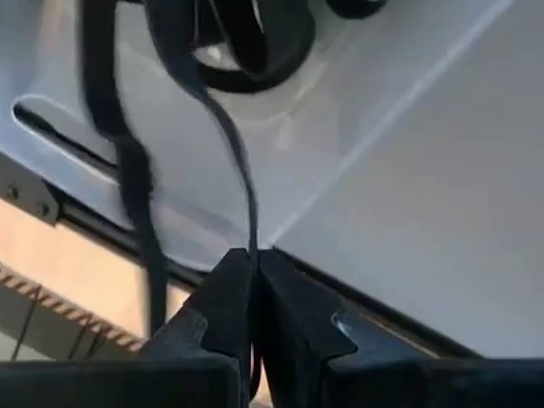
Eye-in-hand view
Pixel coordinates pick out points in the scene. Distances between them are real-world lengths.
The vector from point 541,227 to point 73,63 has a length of twenty-three centimetres.
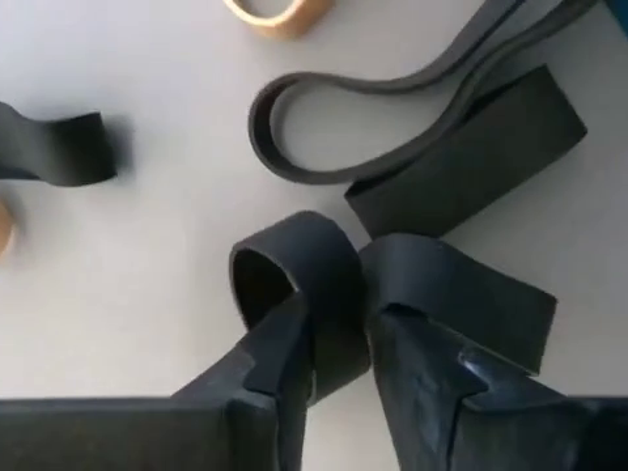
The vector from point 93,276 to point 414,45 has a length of twelve centimetres.
